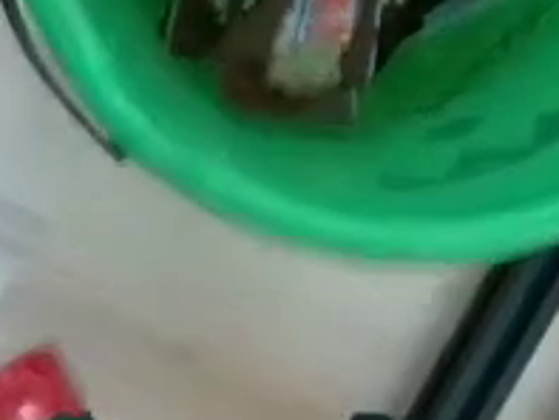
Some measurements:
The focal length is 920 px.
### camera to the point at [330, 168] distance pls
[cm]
Around 23.9 centimeters.

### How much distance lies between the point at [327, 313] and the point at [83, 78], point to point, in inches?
Estimated: 6.9 inches.

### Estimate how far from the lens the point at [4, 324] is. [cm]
It's roughly 31.3 centimeters from the lens.

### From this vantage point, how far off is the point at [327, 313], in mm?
Looks like 330 millimeters.

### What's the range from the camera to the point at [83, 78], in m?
Somewhere near 0.174 meters.

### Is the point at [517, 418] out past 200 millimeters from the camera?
Yes

